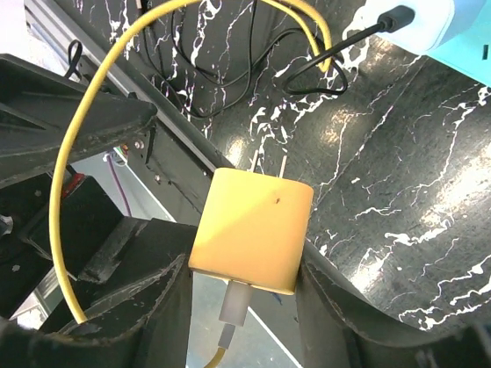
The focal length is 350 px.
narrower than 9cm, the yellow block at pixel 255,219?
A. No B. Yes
B.
